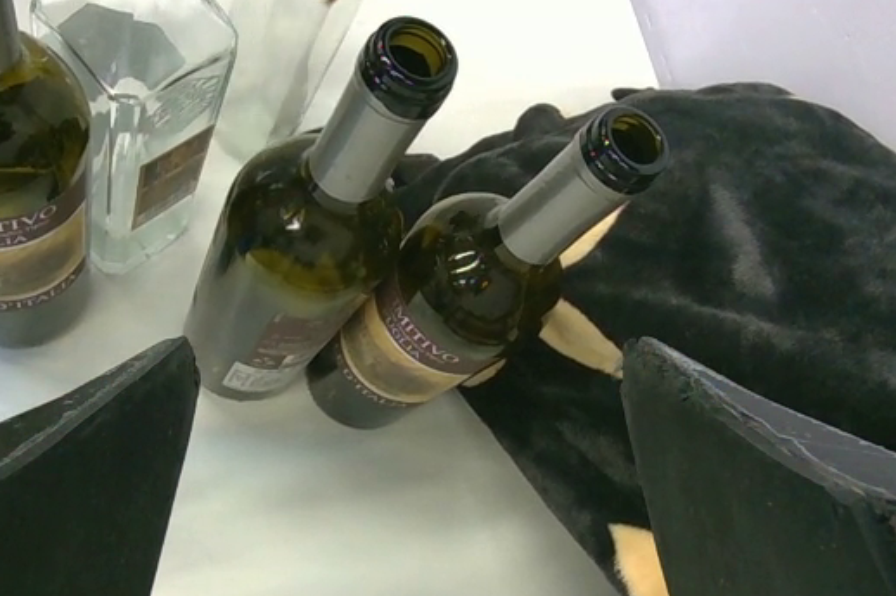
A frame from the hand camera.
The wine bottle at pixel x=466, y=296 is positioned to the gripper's right.
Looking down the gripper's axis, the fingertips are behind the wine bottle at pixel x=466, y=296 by 10.6 cm.
